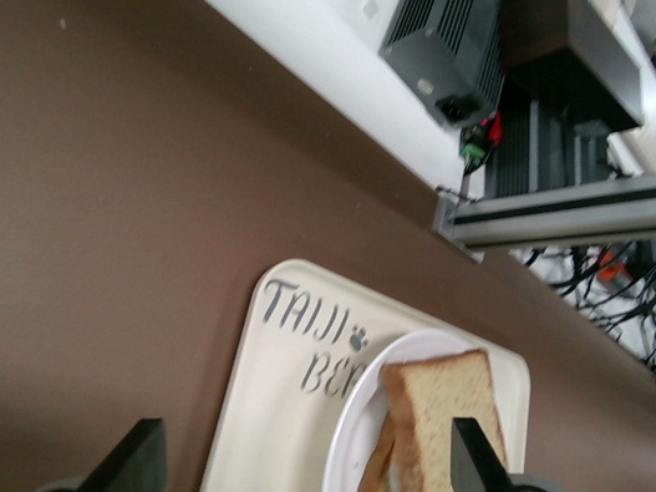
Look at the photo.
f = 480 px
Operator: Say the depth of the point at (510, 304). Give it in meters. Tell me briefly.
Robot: The point at (510, 304) is at a depth of 0.556 m.
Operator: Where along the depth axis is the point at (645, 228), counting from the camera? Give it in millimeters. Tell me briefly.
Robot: From where the picture was taken, the point at (645, 228) is about 355 mm away.
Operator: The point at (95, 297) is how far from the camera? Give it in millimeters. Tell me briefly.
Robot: Seen from the camera, the point at (95, 297) lies at a depth of 261 mm.
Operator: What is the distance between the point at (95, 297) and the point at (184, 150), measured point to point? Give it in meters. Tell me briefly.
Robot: distance from the point at (95, 297) to the point at (184, 150) is roughly 0.104 m
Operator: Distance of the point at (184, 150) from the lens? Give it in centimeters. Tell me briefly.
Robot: From the lens, the point at (184, 150) is about 30.5 cm away.
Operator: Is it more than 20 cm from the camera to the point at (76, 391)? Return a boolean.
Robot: true
